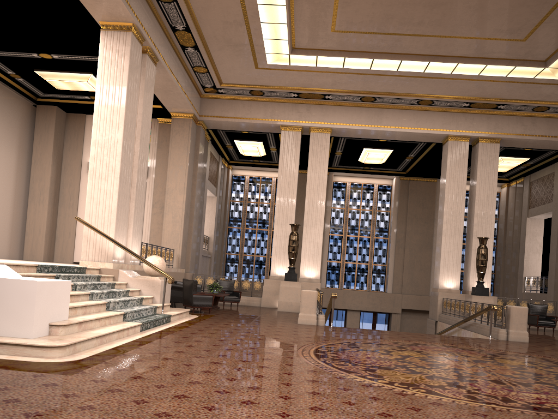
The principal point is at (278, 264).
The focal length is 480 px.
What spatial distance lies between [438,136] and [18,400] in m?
16.1

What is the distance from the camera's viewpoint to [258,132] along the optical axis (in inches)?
724

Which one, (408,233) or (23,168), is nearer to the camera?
(23,168)

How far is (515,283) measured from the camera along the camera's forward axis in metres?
21.6

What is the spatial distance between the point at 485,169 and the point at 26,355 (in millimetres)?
15504

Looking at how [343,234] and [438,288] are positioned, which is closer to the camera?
[438,288]

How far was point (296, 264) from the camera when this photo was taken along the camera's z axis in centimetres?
2336

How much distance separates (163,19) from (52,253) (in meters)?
9.16

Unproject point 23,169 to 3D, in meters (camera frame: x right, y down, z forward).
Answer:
(-8.74, -3.23, 16.40)

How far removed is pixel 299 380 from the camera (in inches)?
198

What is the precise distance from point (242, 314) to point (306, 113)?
7858 mm

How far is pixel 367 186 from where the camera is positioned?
78.6ft

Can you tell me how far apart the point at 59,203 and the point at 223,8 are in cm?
952

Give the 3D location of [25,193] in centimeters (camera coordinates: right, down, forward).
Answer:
(-878, -245, 1665)

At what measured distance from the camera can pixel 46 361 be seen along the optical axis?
16.4 ft

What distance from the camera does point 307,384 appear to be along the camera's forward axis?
4882 millimetres

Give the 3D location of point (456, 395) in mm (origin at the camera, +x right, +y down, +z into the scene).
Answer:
(1815, 1340, 4913)

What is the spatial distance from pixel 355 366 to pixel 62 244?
14068 millimetres

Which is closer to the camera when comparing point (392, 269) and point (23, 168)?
point (23, 168)

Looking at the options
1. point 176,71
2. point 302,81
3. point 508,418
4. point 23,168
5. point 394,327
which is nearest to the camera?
point 508,418

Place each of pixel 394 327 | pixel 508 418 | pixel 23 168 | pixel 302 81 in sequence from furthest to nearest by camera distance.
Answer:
pixel 394 327 → pixel 23 168 → pixel 302 81 → pixel 508 418

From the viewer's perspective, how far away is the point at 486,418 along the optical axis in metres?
4.09

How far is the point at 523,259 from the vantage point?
2097 cm
